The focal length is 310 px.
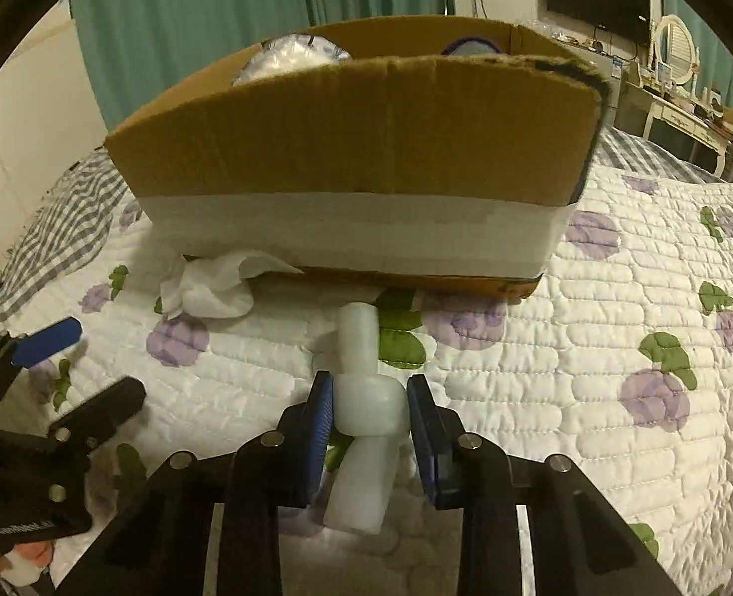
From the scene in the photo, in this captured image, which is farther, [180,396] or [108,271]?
[108,271]

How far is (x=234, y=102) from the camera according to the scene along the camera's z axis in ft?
0.239

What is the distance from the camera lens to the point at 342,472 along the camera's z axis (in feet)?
0.301

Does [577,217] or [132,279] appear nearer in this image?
[577,217]

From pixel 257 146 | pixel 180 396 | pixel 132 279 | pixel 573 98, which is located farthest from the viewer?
pixel 132 279

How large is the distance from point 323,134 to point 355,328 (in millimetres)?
76

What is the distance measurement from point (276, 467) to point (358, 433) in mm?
40

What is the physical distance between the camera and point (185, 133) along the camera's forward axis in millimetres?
84

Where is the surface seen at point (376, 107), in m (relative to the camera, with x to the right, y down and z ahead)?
(0.002, -0.051, 0.071)

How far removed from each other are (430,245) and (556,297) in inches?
3.32

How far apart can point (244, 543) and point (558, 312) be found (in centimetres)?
15.8

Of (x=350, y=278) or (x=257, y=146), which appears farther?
(x=350, y=278)

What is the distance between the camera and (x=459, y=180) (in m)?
0.085

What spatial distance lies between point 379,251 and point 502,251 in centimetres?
4.7

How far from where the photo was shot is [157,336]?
158mm

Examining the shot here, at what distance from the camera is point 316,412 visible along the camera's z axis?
0.086 metres

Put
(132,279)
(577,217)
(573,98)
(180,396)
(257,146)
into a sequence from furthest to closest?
(132,279) > (577,217) > (180,396) > (257,146) > (573,98)

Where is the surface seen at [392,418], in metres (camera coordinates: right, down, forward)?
(0.009, 0.043, 0.103)

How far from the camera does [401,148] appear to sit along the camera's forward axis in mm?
80

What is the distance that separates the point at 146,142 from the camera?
8.9 centimetres

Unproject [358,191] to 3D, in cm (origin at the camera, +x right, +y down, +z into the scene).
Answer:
(-0.3, -3.4, 9.6)

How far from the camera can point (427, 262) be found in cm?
11.9

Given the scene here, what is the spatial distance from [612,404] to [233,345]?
190mm
